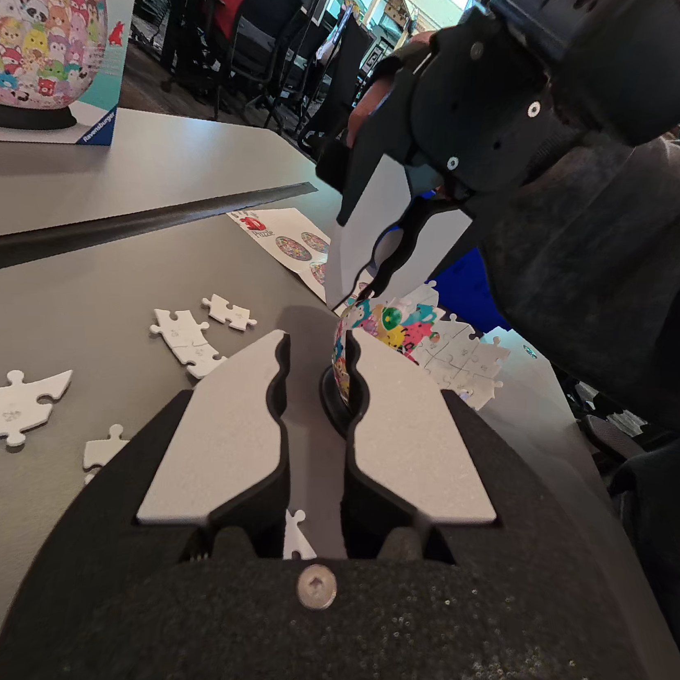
deeper of the leaflet at 286,241 and the printed puzzle box at 22,50 = The leaflet
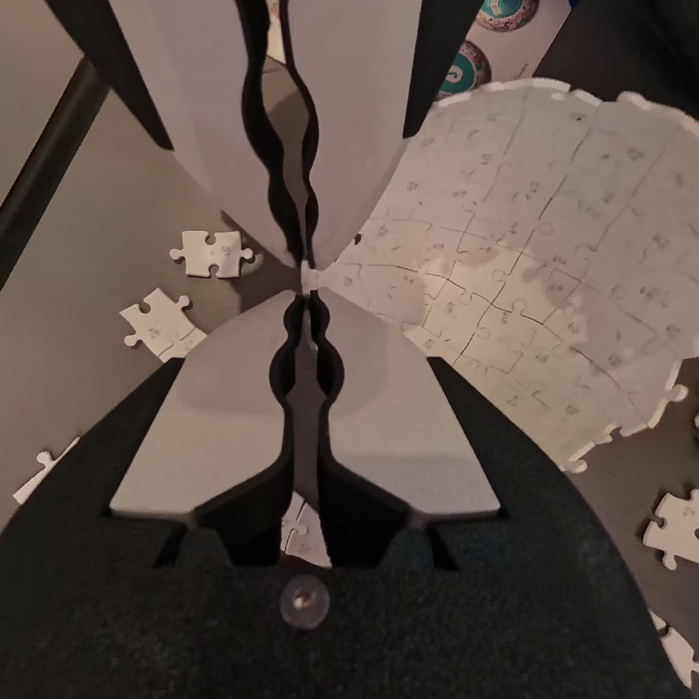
deeper of the spot at 378,49 and the spot at 608,364 = The spot at 608,364
